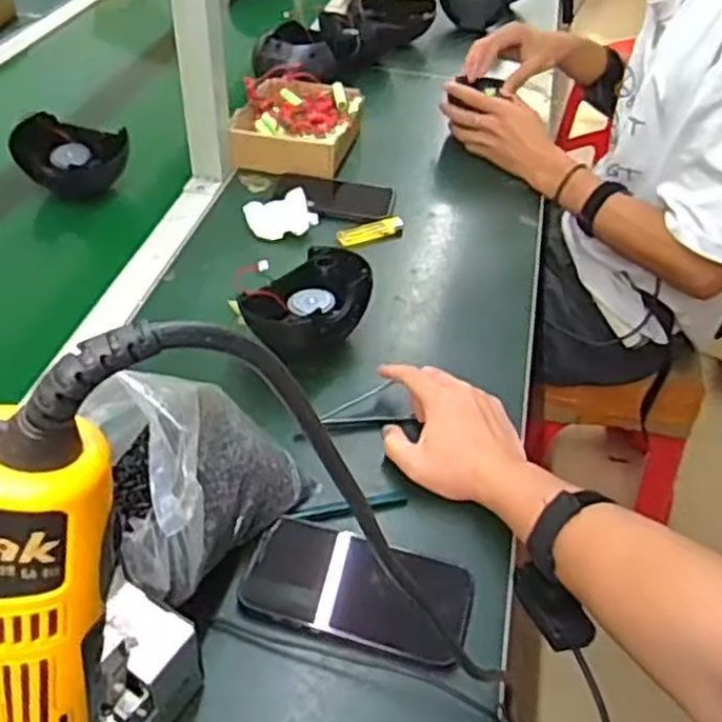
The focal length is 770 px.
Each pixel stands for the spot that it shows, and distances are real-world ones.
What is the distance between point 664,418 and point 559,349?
23.2 cm

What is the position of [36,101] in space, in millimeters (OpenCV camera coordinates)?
(-746, -598, 1788)

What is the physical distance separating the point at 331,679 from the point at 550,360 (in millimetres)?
664

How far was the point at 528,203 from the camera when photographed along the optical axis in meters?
0.948

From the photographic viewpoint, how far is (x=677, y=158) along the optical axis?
0.848m

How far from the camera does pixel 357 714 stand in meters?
0.514

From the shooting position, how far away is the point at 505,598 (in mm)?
579

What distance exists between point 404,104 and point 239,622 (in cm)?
98.2

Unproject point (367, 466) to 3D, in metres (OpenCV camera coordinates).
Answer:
(0.006, 0.089, 0.656)

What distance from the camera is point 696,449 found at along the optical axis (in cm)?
163.8

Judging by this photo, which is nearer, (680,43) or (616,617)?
(616,617)

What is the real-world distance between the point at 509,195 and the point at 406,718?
0.655m

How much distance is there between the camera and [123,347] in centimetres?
18.5

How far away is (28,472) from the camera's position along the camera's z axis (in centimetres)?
19.3

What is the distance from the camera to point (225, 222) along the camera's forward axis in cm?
88.9

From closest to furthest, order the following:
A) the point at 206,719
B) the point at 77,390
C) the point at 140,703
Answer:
the point at 77,390, the point at 140,703, the point at 206,719

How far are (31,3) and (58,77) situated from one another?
384 millimetres

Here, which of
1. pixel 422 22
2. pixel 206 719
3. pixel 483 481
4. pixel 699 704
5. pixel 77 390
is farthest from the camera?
pixel 422 22

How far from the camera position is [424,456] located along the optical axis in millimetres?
630

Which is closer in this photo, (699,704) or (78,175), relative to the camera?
(699,704)

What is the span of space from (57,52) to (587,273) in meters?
1.524

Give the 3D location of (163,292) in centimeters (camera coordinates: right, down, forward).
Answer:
(-20.4, -7.2, 80.9)

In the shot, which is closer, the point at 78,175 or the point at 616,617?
the point at 616,617
